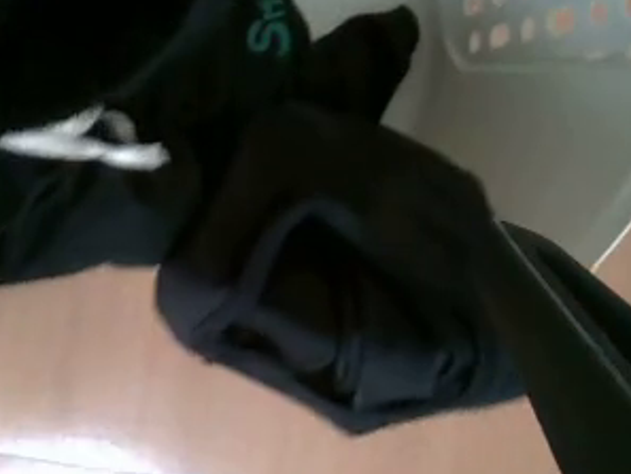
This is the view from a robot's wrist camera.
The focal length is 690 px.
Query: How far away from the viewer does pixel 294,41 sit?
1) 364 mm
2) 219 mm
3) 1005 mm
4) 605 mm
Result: 4) 605 mm
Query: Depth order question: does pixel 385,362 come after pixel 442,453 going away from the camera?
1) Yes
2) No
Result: 2) No
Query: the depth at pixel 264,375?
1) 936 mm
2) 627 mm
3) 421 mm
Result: 3) 421 mm
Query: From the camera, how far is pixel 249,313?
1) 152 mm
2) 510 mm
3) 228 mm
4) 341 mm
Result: 4) 341 mm
